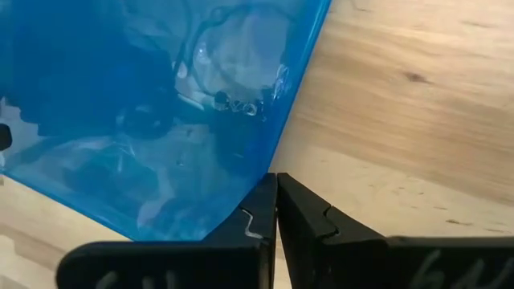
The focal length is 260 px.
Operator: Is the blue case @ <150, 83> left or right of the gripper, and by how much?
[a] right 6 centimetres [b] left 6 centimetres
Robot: b
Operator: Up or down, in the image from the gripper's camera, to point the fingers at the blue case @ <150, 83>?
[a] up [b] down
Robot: a
